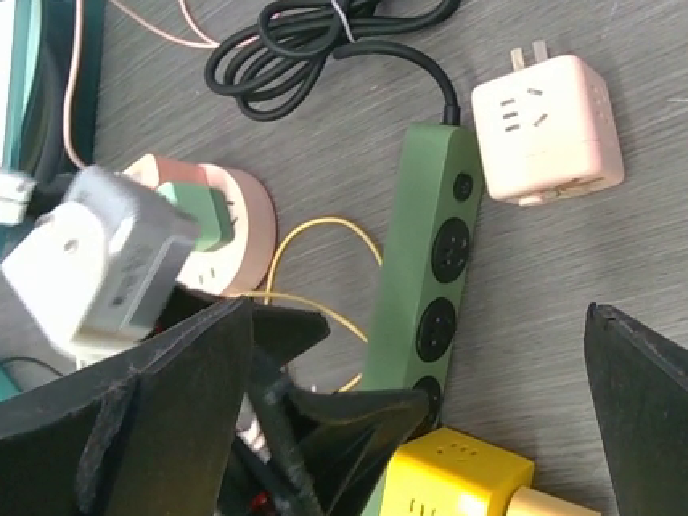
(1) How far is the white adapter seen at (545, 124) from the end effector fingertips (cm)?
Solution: Roughly 16.6cm.
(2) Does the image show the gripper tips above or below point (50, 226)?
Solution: Below.
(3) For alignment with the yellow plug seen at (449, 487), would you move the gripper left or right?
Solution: Right.
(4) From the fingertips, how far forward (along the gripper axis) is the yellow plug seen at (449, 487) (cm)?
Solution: Roughly 2.1cm.
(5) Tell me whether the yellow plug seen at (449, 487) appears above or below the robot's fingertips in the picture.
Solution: Below.
